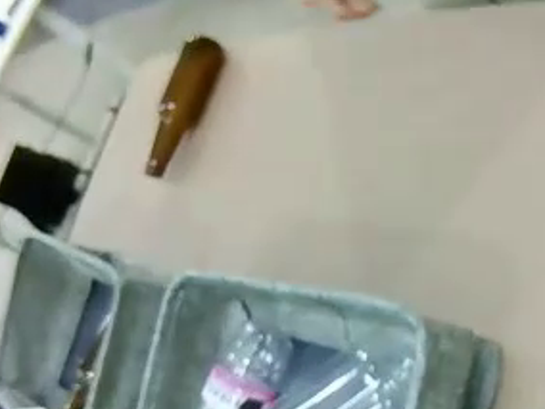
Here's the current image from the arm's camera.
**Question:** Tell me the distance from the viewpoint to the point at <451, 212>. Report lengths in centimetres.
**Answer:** Looks like 57.0 centimetres.

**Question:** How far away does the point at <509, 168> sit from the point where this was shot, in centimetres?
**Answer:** It's 54.7 centimetres away.

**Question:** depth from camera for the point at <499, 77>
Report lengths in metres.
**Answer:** 0.590 metres, roughly.

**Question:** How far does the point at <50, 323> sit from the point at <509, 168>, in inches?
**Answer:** I'd say 25.3 inches.

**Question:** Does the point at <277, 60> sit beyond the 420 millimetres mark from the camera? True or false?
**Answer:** True

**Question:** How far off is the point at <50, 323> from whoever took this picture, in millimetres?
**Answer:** The point at <50, 323> sits about 912 millimetres away.

